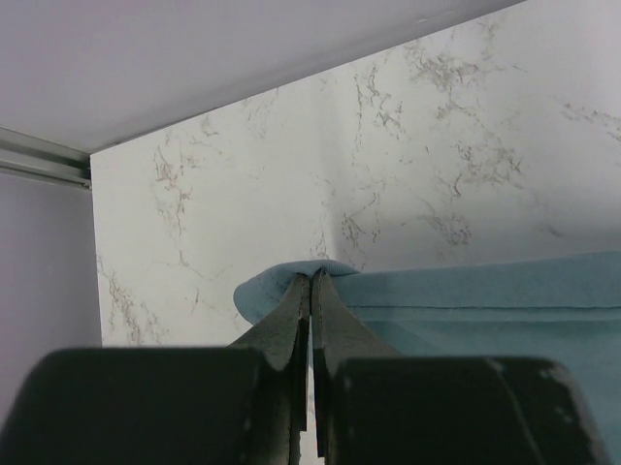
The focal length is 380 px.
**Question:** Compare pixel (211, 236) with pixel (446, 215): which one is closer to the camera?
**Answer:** Pixel (446, 215).

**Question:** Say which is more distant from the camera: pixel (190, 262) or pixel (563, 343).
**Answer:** Pixel (190, 262).

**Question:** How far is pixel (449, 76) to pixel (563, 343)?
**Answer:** 7.1 in.

